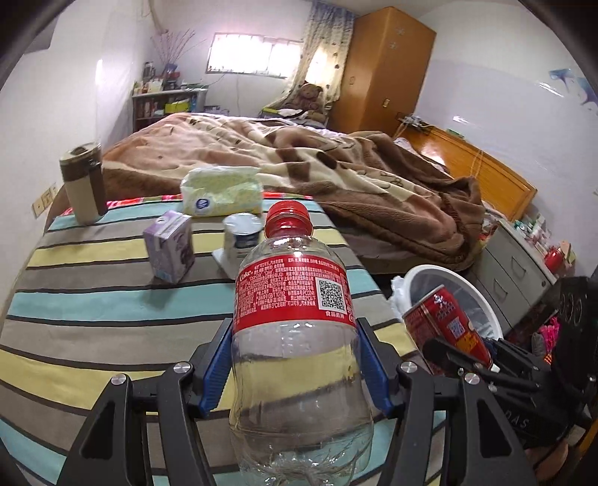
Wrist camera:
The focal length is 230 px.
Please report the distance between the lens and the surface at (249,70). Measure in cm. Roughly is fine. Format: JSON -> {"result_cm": 184}
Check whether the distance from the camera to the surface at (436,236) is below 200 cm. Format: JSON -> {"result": true}
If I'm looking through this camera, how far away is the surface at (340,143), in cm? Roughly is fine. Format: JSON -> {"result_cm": 93}
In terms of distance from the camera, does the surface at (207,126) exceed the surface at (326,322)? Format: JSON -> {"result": true}
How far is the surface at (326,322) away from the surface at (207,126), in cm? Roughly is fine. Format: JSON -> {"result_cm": 129}
